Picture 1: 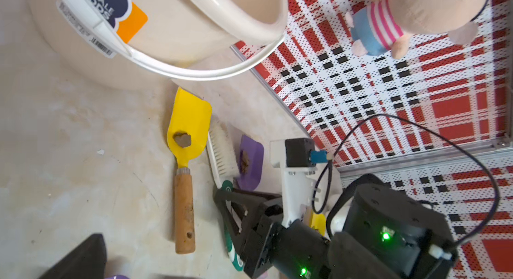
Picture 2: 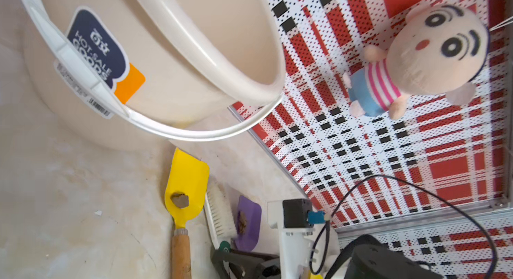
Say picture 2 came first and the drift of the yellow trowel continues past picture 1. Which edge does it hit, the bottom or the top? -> the top
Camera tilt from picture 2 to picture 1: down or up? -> down
